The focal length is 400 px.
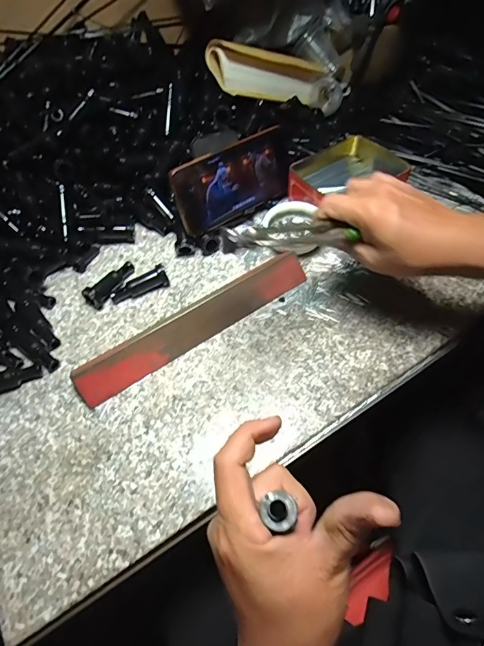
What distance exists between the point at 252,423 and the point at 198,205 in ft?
1.010

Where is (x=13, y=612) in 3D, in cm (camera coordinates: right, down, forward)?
(-16.2, 20.5, 28.2)

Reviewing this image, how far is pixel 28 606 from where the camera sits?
0.928 feet

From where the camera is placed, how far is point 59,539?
307 millimetres

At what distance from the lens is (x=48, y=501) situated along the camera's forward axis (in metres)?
0.324

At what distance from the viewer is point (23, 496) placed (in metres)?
0.328

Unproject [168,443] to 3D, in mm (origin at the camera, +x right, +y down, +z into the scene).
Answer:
(-64, 105, 347)

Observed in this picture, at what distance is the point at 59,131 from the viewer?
1.530 feet

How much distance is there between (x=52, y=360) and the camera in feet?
1.288

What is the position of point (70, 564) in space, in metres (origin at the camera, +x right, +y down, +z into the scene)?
(-0.128, 0.180, 0.297)

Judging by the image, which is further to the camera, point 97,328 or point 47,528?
point 97,328

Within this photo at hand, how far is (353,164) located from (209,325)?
329 mm

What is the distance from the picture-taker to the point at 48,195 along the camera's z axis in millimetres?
507

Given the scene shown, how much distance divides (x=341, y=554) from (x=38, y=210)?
479 mm

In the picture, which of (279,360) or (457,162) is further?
(457,162)

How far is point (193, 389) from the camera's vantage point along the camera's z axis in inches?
14.81

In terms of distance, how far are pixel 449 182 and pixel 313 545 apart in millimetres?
516

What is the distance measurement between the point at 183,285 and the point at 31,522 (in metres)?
0.265

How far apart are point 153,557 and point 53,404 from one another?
168mm

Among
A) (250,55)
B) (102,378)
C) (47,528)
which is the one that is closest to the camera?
(47,528)

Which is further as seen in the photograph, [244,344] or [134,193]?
[134,193]

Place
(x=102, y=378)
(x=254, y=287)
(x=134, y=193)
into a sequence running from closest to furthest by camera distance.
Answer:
(x=102, y=378)
(x=254, y=287)
(x=134, y=193)

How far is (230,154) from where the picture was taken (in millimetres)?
459
